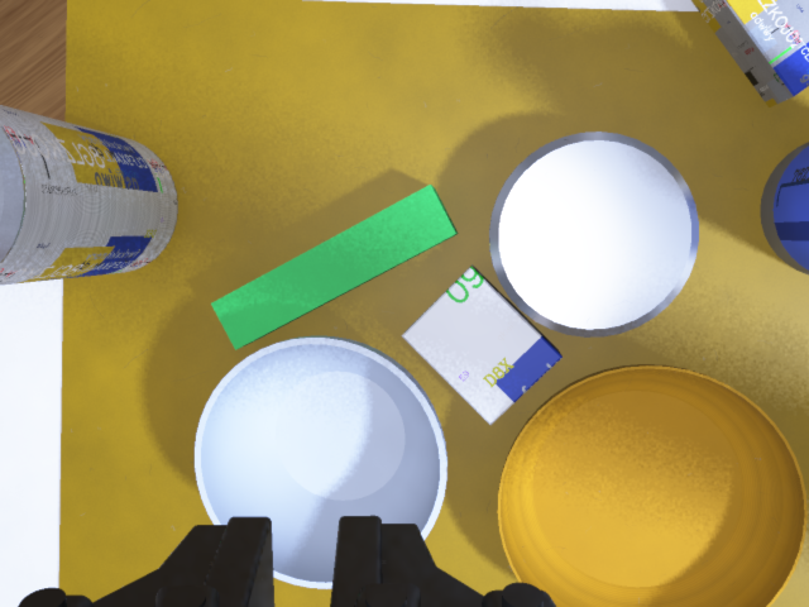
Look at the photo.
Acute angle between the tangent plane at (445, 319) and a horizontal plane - 0°
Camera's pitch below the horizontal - 81°
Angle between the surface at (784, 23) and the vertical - 90°
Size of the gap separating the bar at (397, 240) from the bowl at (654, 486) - 81mm
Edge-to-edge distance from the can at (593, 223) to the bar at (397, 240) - 14mm
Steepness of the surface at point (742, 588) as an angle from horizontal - 61°
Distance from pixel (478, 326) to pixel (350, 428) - 80mm
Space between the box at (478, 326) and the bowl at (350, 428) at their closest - 11mm
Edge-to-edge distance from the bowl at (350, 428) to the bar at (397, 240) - 11mm
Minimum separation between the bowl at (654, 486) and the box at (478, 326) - 9mm
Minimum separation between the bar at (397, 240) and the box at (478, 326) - 16mm
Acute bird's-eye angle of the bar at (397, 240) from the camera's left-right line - 28°
